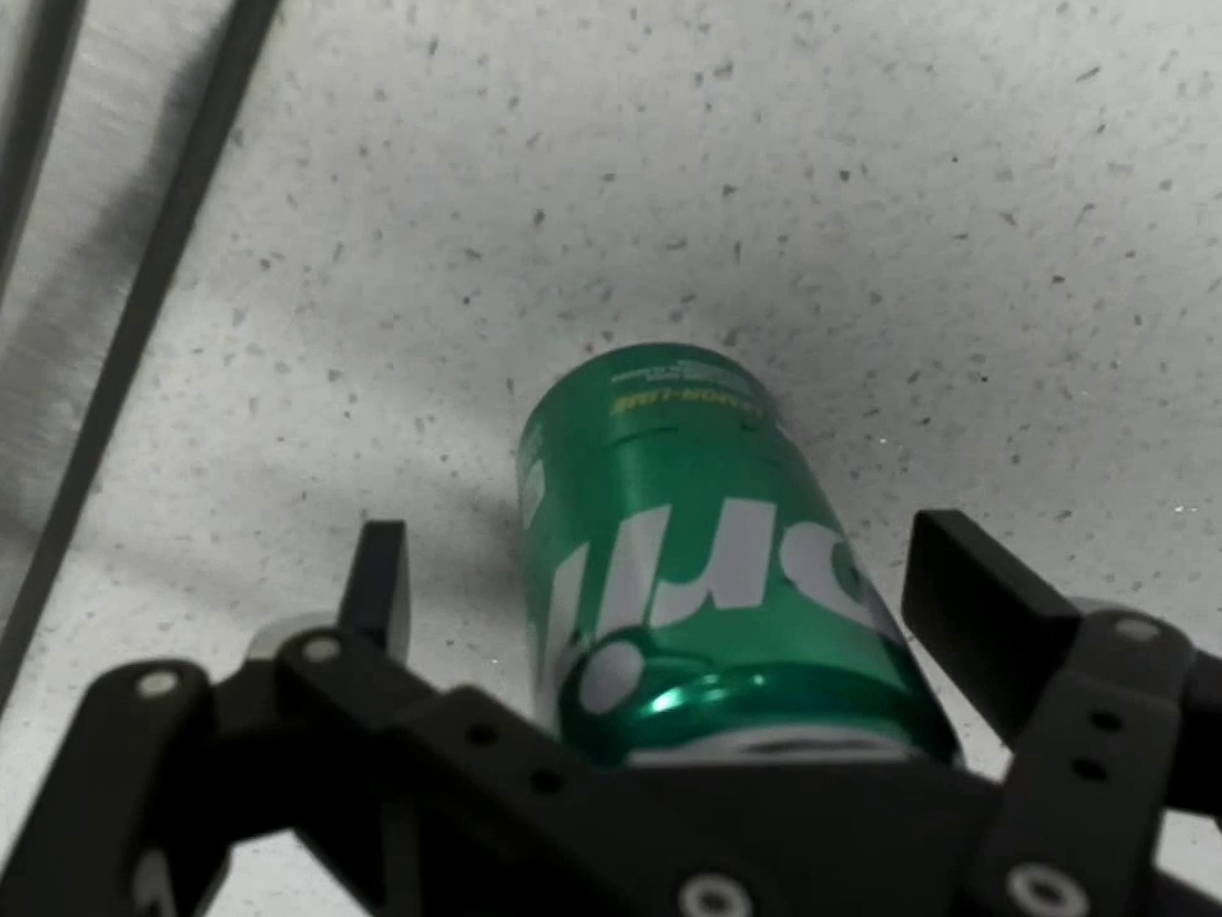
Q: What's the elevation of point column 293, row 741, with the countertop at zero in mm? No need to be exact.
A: Its height is 100 mm.
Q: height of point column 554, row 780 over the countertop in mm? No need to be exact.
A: Its height is 120 mm.
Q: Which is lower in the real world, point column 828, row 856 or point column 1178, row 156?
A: It's point column 1178, row 156.
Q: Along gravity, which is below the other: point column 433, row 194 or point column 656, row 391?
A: Point column 433, row 194 is lower.
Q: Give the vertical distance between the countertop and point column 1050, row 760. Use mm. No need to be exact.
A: Its height is 119 mm.
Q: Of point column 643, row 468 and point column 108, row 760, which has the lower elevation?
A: Point column 643, row 468 is lower.
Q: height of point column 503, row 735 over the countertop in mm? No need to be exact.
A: Its height is 114 mm.
